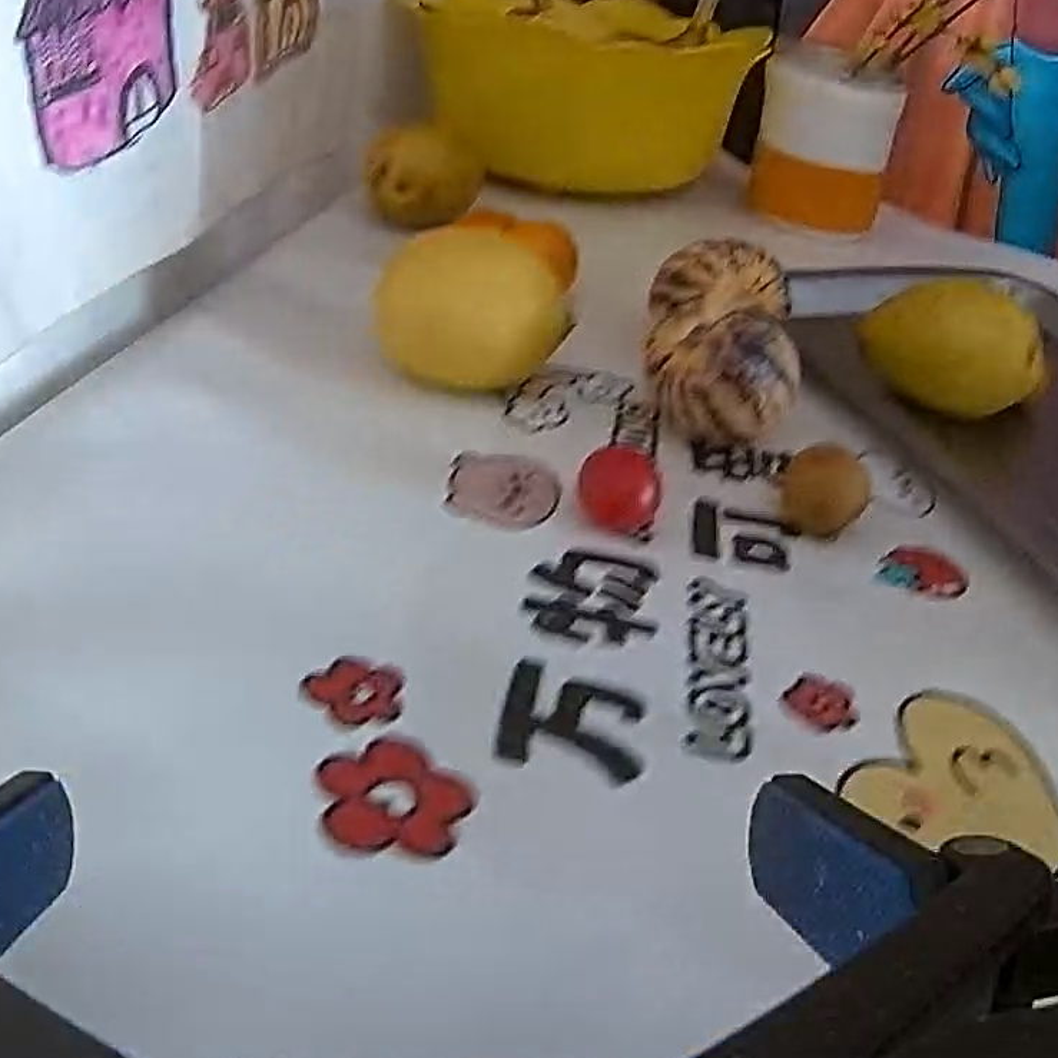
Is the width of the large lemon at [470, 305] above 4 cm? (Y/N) Y
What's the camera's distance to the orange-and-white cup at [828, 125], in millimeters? It's about 509 mm away.
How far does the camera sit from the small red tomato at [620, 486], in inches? 11.0 in from the camera.
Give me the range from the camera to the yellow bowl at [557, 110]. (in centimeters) 50.3 cm.
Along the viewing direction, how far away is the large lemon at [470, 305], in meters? Around 0.323 m.
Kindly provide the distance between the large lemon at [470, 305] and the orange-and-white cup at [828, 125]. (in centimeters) They're about 31.4 cm apart.
